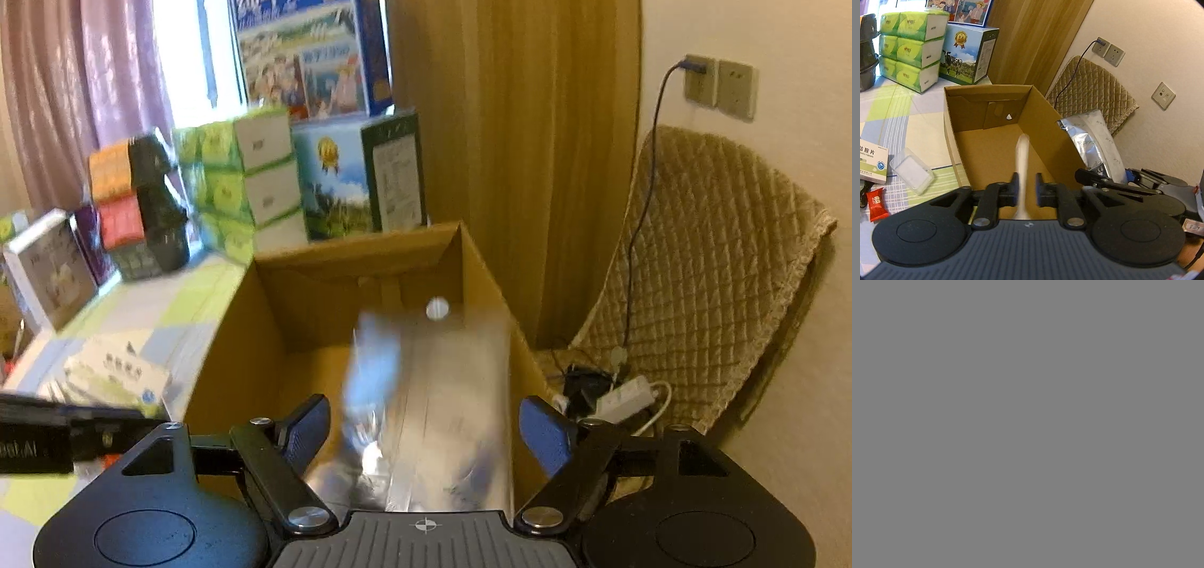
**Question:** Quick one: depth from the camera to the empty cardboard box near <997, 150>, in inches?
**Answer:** 14.8 inches

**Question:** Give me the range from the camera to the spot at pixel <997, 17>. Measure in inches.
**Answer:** 19.3 inches

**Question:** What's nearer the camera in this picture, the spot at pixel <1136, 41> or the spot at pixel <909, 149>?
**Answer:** the spot at pixel <909, 149>

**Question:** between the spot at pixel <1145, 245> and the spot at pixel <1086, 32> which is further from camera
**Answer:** the spot at pixel <1086, 32>

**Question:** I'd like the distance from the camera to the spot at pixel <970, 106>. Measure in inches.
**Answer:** 12.9 inches

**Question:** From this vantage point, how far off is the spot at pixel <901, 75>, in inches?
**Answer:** 14.3 inches

